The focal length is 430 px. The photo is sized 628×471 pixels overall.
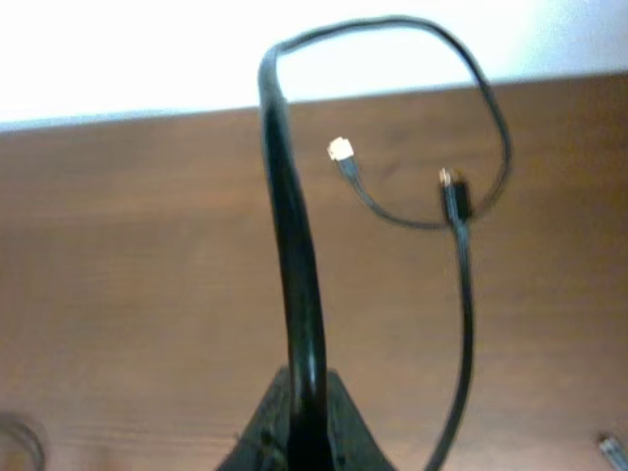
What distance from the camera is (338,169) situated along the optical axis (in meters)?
0.53

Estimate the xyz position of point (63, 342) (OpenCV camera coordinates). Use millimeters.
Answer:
(-300, 128, 504)

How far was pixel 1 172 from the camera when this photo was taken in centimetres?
58.4

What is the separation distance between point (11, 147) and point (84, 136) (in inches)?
4.37

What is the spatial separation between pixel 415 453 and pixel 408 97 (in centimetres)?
41.5

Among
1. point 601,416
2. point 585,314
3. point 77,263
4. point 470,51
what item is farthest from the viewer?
point 77,263

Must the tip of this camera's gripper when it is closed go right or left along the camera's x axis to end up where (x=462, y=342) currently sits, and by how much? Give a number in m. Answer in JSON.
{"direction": "right", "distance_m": 0.160}

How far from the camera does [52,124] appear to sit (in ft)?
1.96

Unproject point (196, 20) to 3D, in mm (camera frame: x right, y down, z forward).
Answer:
(-119, -219, 430)

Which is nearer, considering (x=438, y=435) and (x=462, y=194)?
(x=438, y=435)

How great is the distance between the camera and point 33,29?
435 mm

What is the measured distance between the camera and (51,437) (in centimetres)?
47.4

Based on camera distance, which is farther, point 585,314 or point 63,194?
point 63,194

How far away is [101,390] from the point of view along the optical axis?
483mm

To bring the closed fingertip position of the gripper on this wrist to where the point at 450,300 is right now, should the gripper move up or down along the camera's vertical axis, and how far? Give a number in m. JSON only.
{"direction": "down", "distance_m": 0.037}

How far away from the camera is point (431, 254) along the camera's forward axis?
485mm

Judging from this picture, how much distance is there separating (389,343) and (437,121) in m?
0.28

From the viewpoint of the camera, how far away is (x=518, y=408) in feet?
1.41

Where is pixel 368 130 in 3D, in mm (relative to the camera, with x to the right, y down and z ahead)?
(69, -133, 538)

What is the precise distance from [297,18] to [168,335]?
376 mm

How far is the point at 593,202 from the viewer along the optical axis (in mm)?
480

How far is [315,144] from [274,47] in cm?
12.6

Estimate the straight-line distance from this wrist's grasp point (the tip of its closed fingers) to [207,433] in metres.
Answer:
0.42

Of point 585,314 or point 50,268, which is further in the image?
point 50,268

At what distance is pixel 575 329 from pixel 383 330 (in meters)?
0.20

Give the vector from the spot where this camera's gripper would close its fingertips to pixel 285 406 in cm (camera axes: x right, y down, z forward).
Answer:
(-0.4, -0.5, -2.1)

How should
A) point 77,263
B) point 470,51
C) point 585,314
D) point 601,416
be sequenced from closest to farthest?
point 601,416
point 585,314
point 470,51
point 77,263
